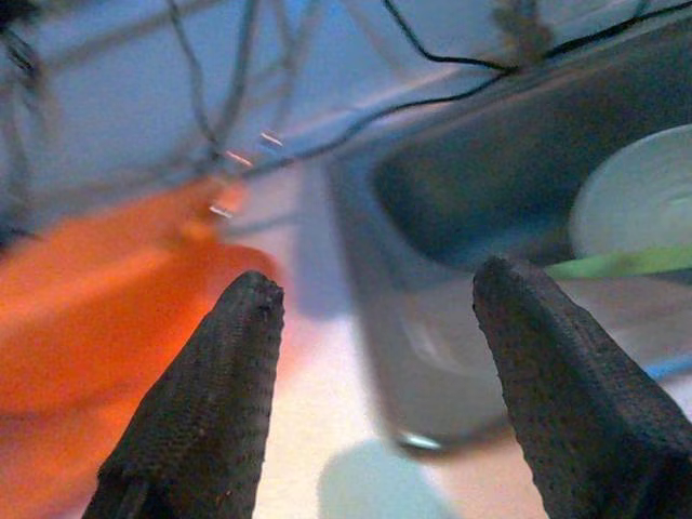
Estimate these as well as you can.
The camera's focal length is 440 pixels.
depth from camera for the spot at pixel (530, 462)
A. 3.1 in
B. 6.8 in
A
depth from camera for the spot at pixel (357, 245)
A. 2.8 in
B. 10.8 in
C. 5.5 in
B
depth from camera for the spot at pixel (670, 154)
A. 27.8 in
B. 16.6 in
B
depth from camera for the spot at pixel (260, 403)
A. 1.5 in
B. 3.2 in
B
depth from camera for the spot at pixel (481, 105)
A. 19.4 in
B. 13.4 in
A
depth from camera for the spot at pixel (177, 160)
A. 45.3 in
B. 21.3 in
B
